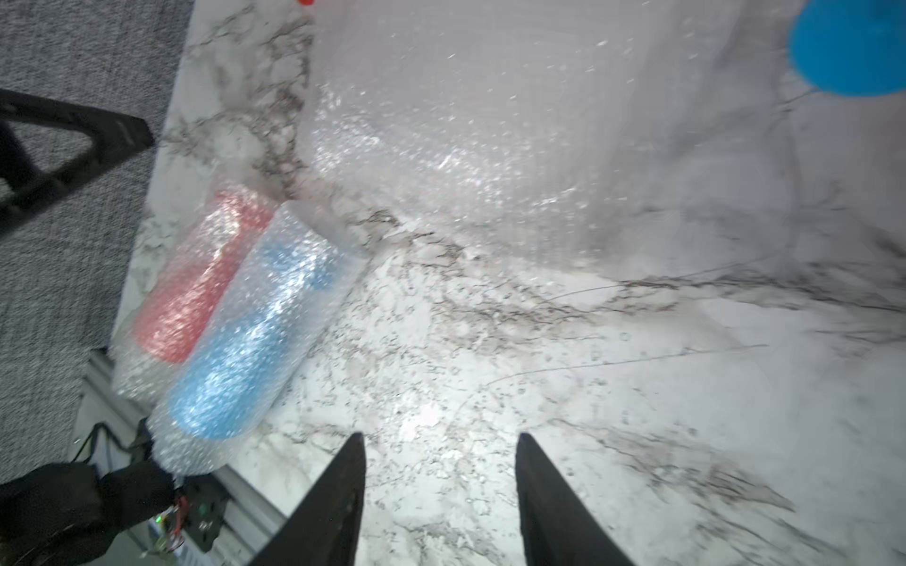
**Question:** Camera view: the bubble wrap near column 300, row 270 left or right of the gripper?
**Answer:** My answer: left.

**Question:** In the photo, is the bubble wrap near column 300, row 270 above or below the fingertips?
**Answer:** In the photo, the bubble wrap near column 300, row 270 is above the fingertips.

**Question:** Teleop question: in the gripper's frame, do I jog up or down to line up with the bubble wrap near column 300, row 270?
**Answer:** Shift down.

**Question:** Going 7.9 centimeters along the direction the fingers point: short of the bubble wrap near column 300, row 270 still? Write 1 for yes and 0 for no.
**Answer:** 1

